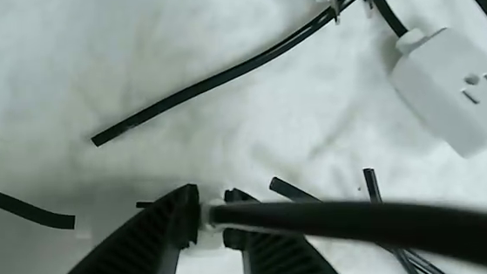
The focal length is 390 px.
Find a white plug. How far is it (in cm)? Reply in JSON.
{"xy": [444, 77], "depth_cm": 14.7}
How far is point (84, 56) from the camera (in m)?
0.135
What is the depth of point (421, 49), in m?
0.146
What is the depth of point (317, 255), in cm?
10.0
